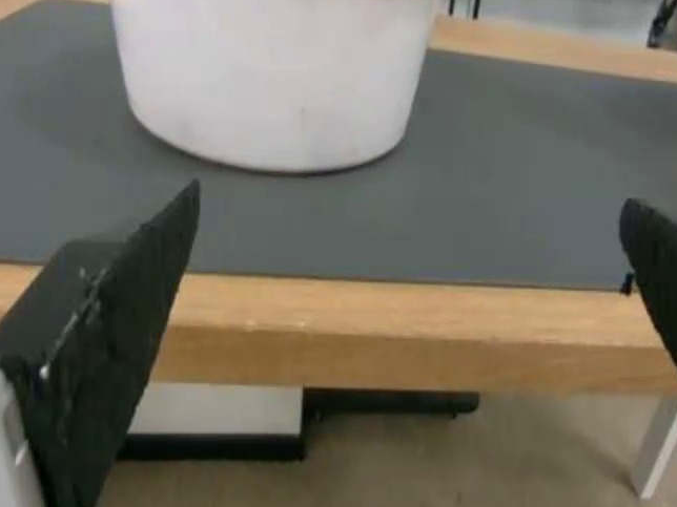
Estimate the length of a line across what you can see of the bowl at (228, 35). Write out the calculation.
True size ~ 18.5 cm
Endpoints: (112, 11), (419, 75)
Apparent size = sqrt((419 - 112)**2 + (75 - 11)**2) = 314 px
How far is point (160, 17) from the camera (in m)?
0.26
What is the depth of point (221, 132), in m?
0.29
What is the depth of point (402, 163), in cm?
35.1
